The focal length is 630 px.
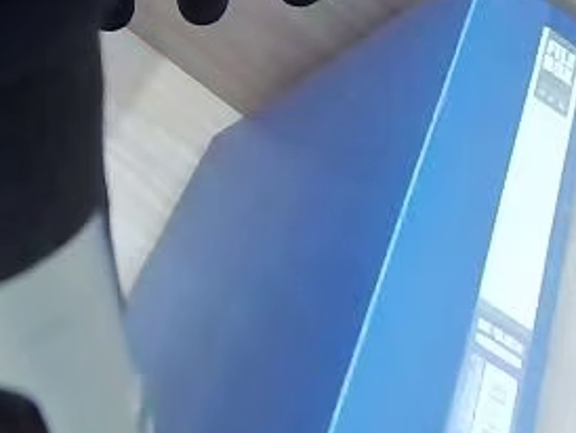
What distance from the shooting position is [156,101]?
1.427 feet

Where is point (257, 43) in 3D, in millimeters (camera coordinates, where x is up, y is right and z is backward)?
(110, -19, -403)

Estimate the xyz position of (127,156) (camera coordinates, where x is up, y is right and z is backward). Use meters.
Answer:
(0.040, -0.107, -0.416)

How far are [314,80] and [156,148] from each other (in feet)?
0.406

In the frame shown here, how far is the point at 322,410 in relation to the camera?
0.191 m

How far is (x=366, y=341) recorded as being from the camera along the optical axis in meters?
0.199

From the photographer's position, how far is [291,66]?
0.409 m

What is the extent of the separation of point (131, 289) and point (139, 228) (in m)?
0.040

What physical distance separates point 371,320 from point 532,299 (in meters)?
0.069

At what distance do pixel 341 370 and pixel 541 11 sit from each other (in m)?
0.190

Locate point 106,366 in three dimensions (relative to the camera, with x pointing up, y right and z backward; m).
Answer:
(-0.016, -0.019, -0.067)

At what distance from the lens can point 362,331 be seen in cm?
20.0

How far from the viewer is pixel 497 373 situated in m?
0.225

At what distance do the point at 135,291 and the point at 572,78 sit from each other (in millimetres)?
252

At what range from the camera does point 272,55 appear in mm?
407

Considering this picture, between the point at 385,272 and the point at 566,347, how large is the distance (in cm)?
7.6

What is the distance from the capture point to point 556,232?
25.9 centimetres

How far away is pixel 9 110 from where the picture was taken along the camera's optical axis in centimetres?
4.7
